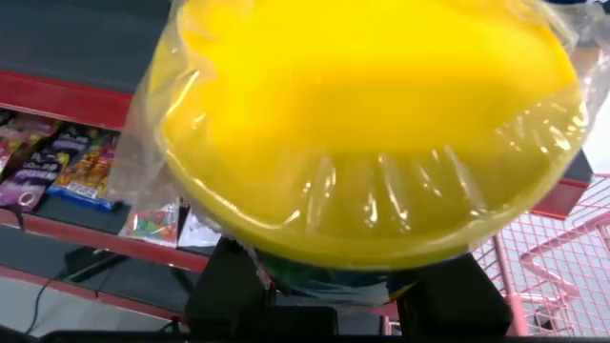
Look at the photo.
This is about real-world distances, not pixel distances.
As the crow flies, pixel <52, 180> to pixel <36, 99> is 48.2 cm.
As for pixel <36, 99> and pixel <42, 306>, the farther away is pixel <42, 306>.
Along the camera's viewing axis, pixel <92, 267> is 98.0 cm out.
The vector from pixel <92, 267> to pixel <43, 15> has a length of 82.9 cm.
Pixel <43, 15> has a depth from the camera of 40.4 cm.
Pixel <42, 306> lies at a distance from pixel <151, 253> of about 71.6 cm.
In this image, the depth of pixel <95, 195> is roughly 66.7 cm.
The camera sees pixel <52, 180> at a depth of 70.2 cm.
